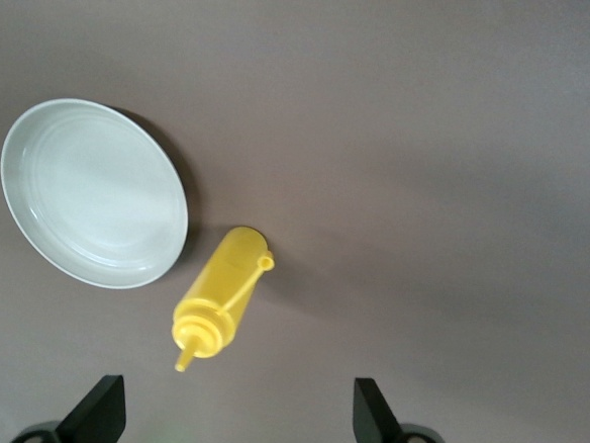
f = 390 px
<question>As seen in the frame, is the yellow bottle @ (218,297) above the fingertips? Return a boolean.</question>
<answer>True.</answer>
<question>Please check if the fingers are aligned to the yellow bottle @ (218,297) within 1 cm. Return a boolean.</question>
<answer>False</answer>
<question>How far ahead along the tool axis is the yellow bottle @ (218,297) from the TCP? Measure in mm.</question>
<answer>124 mm.</answer>
